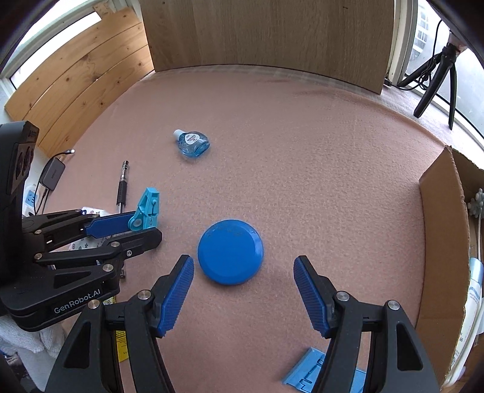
Q1. open gripper how much for the blue disc (m)?
A1. Close to 0.048 metres.

Q2. Find the distance between the blue disc and the camera. Measure in m.
A2. That's 0.131 metres.

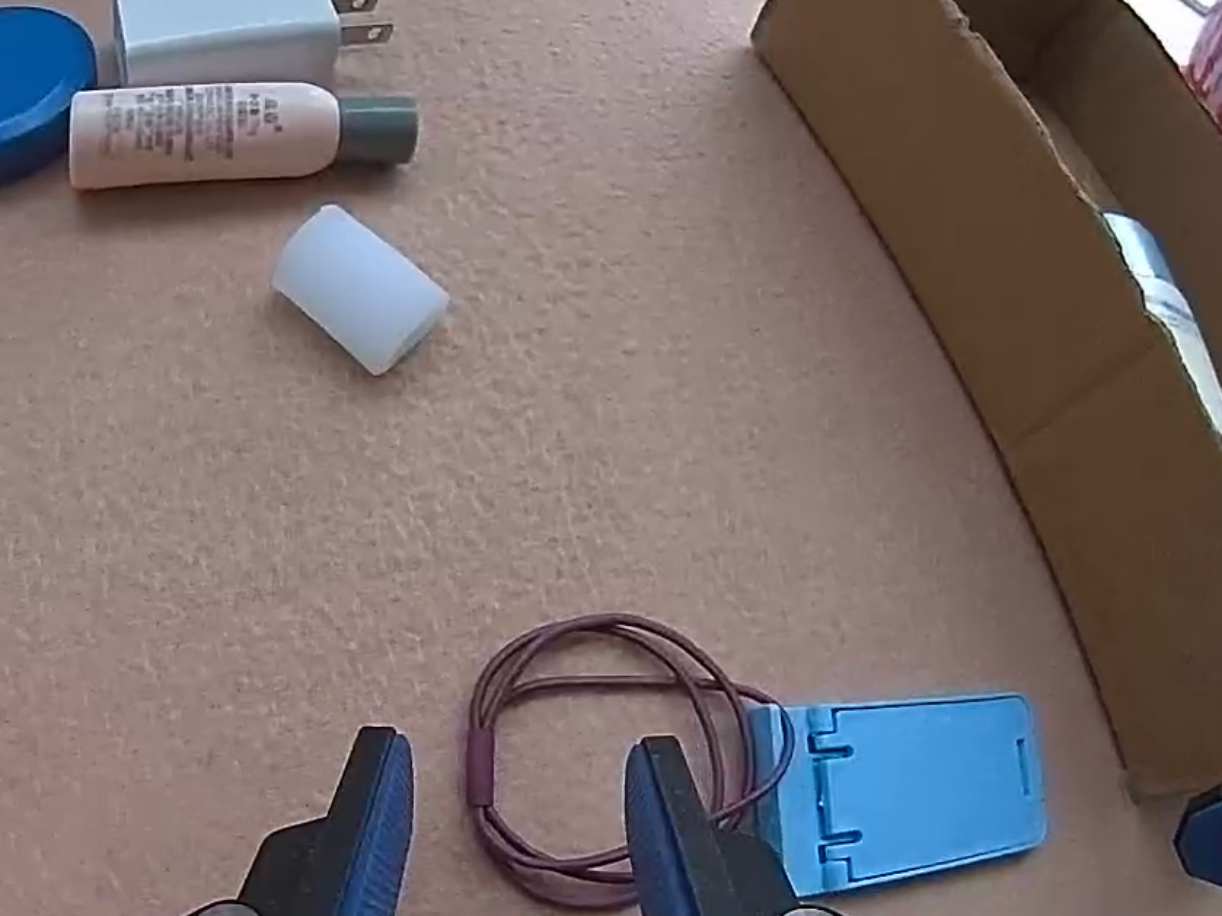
Q3. open gripper how much for the white cap near (347, 278) (m)?
A3. Close to 0.019 metres.

Q4. Find the distance between the white charger near (249, 16) and the camera. Measure in m.
A4. That's 0.159 metres.

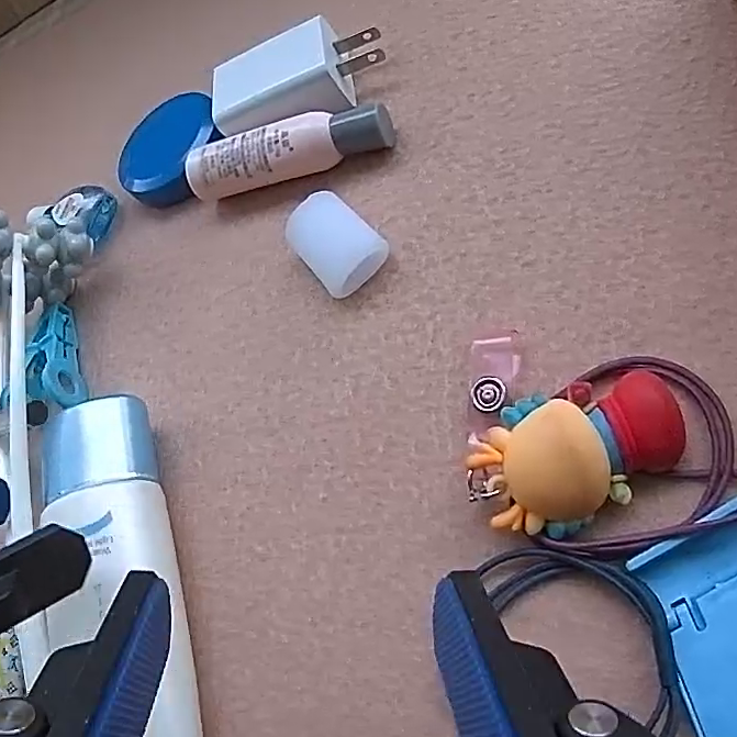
Q5. Find the distance between the white sunscreen bottle near (97, 450) and the camera. Measure in m.
A5. That's 0.193 metres.

